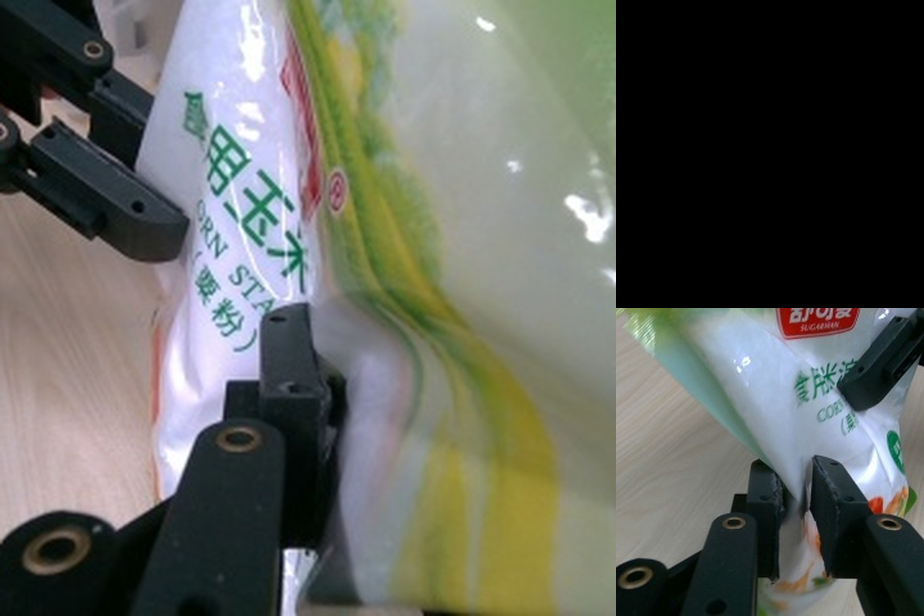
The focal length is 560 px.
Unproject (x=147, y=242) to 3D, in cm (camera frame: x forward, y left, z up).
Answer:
(13.7, 4.0, 1.6)

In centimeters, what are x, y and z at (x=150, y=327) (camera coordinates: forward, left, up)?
(23.0, 6.6, -0.8)

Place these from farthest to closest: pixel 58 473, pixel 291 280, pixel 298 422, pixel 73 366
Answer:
pixel 73 366
pixel 58 473
pixel 291 280
pixel 298 422

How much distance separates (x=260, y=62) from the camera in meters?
0.106

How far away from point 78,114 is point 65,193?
20.6cm

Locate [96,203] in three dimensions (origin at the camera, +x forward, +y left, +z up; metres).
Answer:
(0.132, 0.051, 0.025)

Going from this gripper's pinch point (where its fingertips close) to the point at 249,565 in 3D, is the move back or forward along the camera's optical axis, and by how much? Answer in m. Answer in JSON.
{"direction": "back", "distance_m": 0.062}

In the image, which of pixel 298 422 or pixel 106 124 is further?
pixel 106 124

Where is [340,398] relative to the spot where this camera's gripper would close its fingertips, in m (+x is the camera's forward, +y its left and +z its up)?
(-0.029, -0.004, -0.007)

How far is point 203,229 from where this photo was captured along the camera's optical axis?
0.386 feet

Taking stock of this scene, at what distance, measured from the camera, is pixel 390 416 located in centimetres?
7.4

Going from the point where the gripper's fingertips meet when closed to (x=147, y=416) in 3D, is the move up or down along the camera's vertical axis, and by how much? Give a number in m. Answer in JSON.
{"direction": "down", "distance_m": 0.035}

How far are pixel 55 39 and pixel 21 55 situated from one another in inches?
0.65

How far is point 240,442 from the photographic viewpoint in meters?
0.071

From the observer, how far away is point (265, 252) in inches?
4.41

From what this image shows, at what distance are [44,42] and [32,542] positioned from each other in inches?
5.52

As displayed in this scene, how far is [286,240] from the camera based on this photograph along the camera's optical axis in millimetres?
110

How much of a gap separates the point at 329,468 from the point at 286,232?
1.87 inches

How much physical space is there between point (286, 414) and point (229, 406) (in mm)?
14

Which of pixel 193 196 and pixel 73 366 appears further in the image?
pixel 73 366

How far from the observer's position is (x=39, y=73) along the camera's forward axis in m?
0.156

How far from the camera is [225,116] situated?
0.361 feet

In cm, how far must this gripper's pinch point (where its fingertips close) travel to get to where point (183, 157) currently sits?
5.3

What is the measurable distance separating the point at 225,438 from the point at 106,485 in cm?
14.8

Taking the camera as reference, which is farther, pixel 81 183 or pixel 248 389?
pixel 81 183

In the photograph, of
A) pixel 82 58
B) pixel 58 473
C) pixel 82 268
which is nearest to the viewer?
pixel 82 58

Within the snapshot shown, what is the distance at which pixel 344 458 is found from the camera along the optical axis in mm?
79
